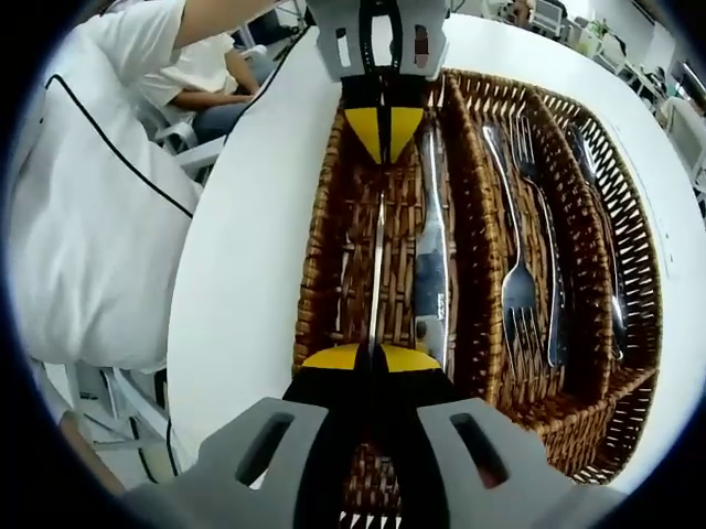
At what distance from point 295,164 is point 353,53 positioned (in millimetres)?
112

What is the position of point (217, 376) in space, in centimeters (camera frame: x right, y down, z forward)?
(-11.3, 9.9, 13.4)

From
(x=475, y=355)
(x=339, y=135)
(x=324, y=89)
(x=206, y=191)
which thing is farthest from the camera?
(x=324, y=89)

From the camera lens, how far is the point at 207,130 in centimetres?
55.7

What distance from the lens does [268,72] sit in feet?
2.186

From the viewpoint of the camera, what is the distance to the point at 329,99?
0.224 meters

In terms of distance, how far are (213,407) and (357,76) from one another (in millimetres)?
263

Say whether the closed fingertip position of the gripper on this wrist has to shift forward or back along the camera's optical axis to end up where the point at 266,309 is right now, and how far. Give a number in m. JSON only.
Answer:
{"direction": "forward", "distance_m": 0.023}

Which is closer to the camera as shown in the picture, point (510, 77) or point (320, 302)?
point (320, 302)

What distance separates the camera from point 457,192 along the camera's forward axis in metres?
0.148

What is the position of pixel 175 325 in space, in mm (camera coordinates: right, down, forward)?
(-169, 70, 150)

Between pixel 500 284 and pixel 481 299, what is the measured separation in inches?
0.56

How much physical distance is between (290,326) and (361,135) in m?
0.138

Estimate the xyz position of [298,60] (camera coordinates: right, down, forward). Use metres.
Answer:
(-0.111, -0.314, 0.286)

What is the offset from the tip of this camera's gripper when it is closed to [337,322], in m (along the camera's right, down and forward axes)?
(-0.028, -0.011, 0.008)

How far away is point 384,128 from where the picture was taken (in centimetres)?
14.8

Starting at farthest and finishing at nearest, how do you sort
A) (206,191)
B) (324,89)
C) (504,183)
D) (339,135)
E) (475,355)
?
1. (324,89)
2. (206,191)
3. (504,183)
4. (339,135)
5. (475,355)

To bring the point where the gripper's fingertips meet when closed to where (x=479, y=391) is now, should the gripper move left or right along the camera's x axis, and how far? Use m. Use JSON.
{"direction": "right", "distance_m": 0.041}

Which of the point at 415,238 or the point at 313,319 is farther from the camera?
the point at 415,238

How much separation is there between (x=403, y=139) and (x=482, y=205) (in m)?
0.074

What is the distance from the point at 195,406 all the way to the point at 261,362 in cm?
9.2

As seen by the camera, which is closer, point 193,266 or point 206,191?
point 193,266

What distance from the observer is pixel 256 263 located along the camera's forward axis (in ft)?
0.535

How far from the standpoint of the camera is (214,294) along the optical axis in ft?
0.517

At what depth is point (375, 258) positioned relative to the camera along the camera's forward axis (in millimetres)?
144

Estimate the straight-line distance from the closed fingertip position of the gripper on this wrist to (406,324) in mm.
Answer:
17

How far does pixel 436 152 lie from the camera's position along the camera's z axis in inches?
6.60
